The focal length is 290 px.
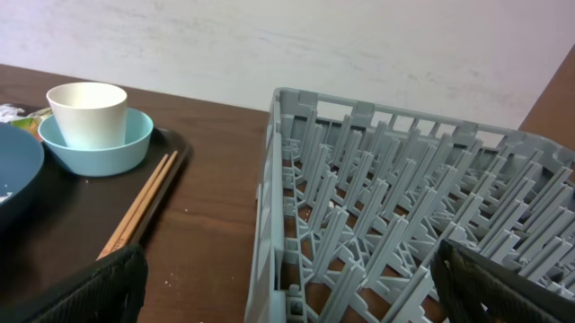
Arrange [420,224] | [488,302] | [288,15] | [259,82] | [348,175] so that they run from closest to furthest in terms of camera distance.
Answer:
[488,302]
[420,224]
[348,175]
[288,15]
[259,82]

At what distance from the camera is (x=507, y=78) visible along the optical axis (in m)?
0.582

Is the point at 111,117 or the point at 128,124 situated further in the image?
the point at 128,124

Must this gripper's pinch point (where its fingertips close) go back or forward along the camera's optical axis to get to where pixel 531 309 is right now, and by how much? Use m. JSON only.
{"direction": "back", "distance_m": 0.036}

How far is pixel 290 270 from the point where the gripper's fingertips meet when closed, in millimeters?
193

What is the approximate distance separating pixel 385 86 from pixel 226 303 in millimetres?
507

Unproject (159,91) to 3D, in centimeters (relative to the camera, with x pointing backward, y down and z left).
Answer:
(-58.4, -13.8, 25.2)

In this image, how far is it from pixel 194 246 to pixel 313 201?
0.151m

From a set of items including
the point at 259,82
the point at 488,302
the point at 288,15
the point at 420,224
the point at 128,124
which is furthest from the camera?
the point at 259,82

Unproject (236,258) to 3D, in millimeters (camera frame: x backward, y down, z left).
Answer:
(-288, 98, 48)

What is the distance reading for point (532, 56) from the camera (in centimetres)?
56.1

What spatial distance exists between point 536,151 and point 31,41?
91.5 cm

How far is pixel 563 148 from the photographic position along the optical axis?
0.456 m

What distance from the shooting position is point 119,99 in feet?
1.113

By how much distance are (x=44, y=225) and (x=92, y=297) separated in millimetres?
272

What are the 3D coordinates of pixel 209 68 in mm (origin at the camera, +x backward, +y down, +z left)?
(-566, -178, 146)

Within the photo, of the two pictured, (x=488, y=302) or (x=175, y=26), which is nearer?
(x=488, y=302)

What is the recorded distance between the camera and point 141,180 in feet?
1.150

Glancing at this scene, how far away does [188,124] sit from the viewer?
0.498 m

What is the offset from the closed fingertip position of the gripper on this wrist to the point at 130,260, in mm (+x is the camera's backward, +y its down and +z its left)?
(9, -5, 46)

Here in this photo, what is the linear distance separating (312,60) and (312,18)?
7.4cm

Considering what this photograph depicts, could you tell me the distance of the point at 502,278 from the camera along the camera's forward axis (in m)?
0.067

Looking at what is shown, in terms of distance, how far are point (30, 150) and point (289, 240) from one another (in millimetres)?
282

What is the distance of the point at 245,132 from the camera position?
20.23 inches

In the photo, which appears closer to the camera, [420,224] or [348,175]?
[420,224]

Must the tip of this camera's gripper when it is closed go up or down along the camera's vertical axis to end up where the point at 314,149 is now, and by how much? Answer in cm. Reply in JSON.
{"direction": "up", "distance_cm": 5.1}

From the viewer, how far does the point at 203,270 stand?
10.59 inches
